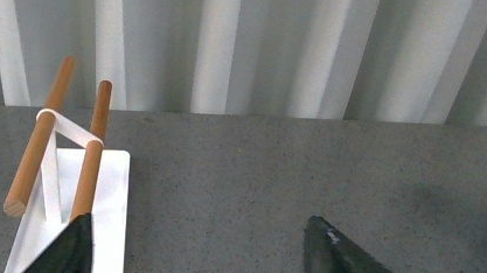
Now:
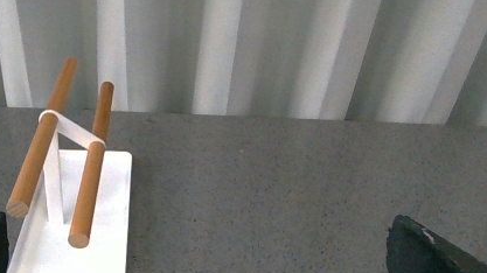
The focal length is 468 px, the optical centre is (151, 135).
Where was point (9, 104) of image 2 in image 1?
[7, 103]
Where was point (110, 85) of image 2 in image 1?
[108, 84]
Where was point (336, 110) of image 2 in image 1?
[335, 109]
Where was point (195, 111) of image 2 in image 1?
[194, 110]
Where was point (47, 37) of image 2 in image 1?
[45, 36]
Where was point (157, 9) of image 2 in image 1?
[155, 8]
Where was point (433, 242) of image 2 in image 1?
on the gripper
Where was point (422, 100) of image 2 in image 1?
[420, 100]
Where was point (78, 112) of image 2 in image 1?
[76, 111]
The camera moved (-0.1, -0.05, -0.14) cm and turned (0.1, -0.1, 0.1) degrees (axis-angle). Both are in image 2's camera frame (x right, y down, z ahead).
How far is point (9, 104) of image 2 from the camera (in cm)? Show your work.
Same point in image 1: (7, 103)
Lens distortion: small
Without the rotation = (7, 103) rotated by (-0.1, 0.1, -0.1) degrees = (8, 104)
Parallax in x = 8 − 9 = -1 px, too small to triangulate
Depth ≈ 71.5 cm
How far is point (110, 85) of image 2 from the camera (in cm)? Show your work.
Same point in image 1: (108, 84)
Lens distortion: small
Without the rotation = (108, 84) rotated by (-0.1, 0.1, -0.1) degrees = (109, 85)
Parallax in x = 109 − 110 = -1 px, too small to triangulate
Depth ≈ 53.1 cm
